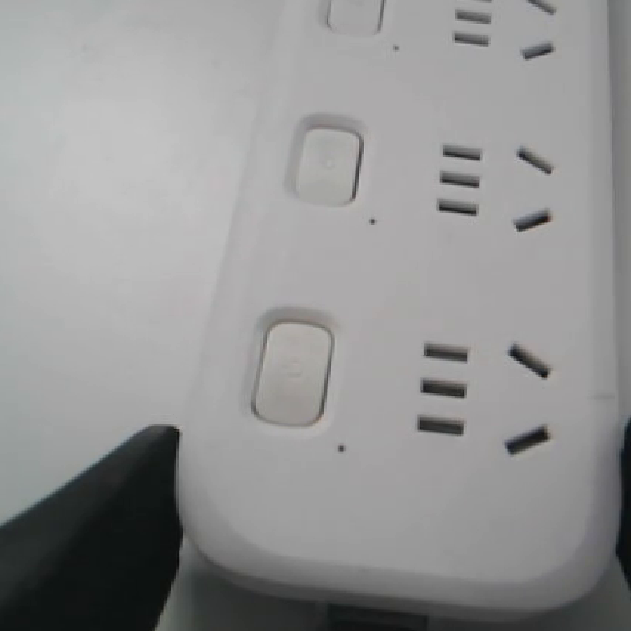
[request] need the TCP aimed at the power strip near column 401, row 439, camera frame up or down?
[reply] up
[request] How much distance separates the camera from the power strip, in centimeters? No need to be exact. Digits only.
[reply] 11
